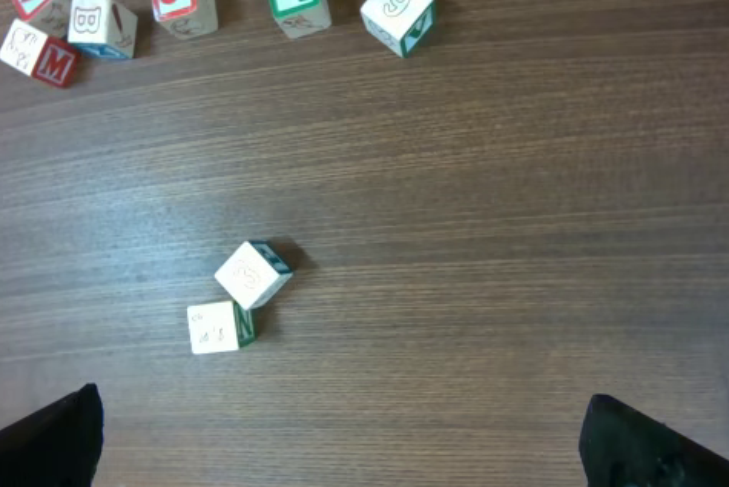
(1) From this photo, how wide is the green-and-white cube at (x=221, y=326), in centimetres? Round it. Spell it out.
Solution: four centimetres
